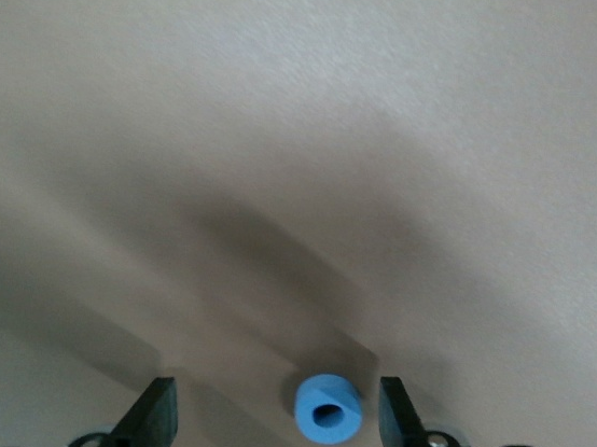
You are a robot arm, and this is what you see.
<question>The spot at 57,397 farther than the spot at 266,135 by? Tell me briefly.</question>
<answer>Around 27 mm deeper.</answer>
<question>The spot at 220,427 farther than the spot at 9,116 by? Tell me briefly.</question>
<answer>Around 25 mm deeper.</answer>
<question>distance from camera to the spot at 518,159? Tell me briefly.</question>
<answer>Roughly 133 mm.</answer>
